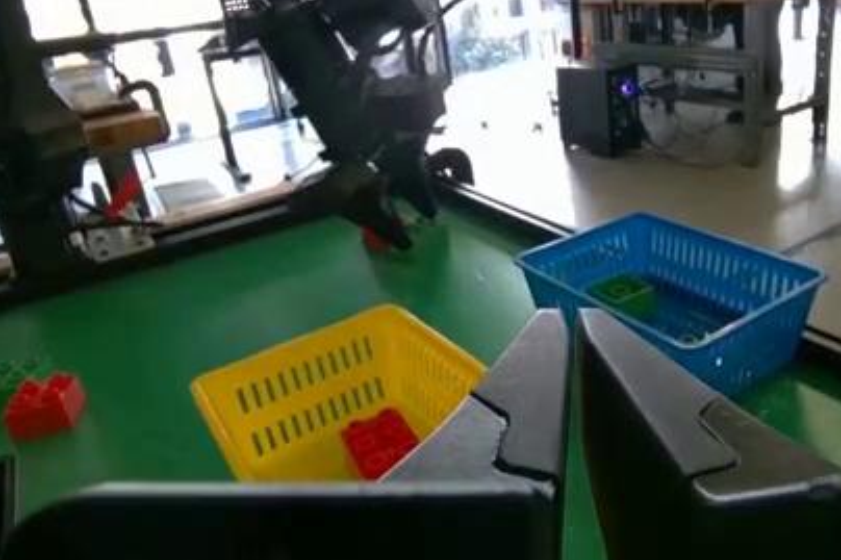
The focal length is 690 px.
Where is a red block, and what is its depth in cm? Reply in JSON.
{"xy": [46, 404], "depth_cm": 39.8}
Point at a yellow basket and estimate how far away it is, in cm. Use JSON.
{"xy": [373, 363], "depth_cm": 37.8}
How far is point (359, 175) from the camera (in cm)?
49.9
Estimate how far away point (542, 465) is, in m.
0.062
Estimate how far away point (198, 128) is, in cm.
357.8
